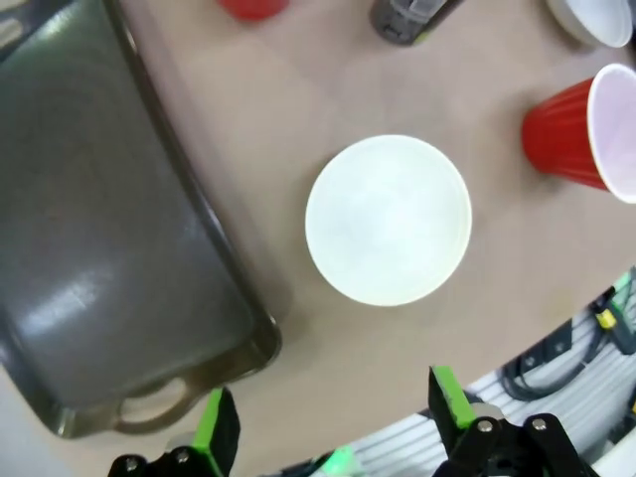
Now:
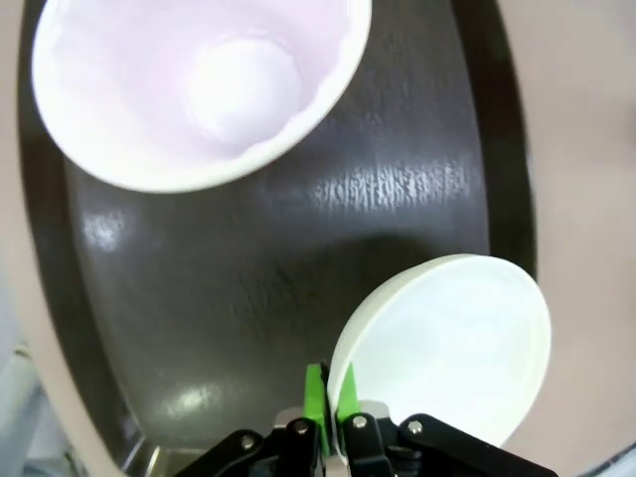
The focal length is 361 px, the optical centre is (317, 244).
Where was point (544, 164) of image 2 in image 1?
[217, 117]
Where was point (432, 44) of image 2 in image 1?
[110, 80]
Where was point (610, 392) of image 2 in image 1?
[438, 292]
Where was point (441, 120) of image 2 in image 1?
[125, 129]
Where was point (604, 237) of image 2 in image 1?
[319, 146]
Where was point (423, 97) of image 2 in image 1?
[111, 120]
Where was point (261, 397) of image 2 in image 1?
[99, 352]
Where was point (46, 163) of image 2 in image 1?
out of view
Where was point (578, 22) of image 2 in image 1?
out of view
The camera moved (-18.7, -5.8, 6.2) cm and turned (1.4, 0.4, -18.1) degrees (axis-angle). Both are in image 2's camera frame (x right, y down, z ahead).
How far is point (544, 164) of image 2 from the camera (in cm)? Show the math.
Match in image 1: (217, 117)
Lens distortion: too large to triangulate
Depth by eye ≈ 19.2 cm
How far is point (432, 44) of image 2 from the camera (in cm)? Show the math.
Match in image 1: (110, 80)
Lens distortion: too large to triangulate
Depth by eye ≈ 17.7 cm
